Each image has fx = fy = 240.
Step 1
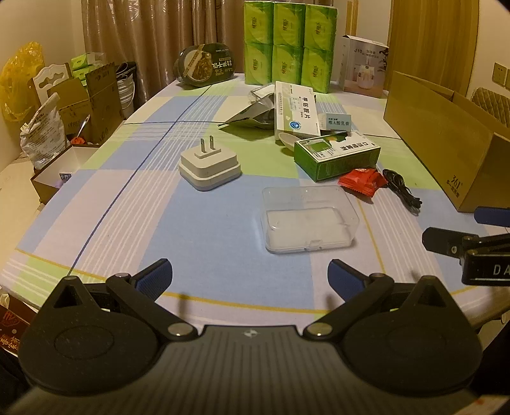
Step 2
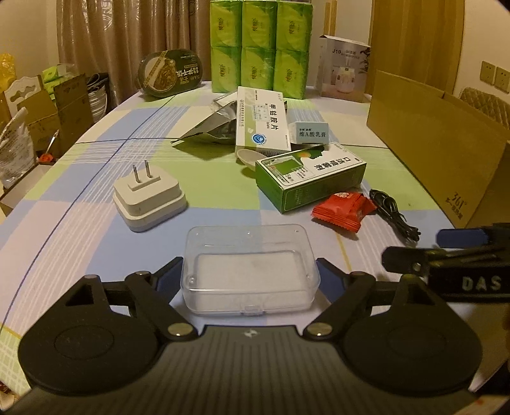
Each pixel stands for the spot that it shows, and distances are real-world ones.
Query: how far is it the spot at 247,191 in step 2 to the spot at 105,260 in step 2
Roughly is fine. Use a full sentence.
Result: Going straight from the spot at 247,191 in step 2 to the spot at 105,260 in step 2 covers 6 inches.
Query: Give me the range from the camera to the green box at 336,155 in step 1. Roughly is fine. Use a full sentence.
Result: From the lens, the green box at 336,155 in step 1 is about 11 inches away.
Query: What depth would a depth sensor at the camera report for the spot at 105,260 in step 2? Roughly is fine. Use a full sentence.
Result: The distance between the lens and the spot at 105,260 in step 2 is 7 inches.
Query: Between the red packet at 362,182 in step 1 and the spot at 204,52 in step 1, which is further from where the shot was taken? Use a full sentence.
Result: Of the pair the spot at 204,52 in step 1 and the red packet at 362,182 in step 1, the one farther out is the spot at 204,52 in step 1.
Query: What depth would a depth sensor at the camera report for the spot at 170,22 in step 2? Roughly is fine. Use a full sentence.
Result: The spot at 170,22 in step 2 is at a depth of 43 inches.
